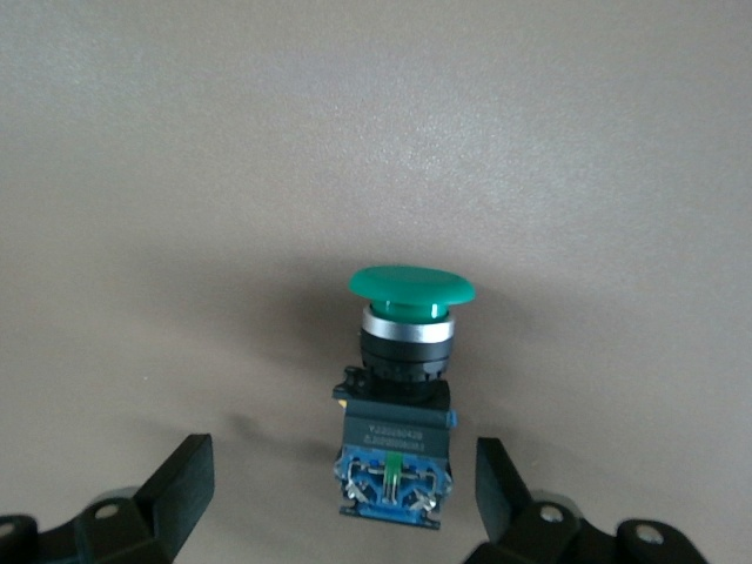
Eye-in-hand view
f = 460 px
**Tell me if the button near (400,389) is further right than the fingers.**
Yes

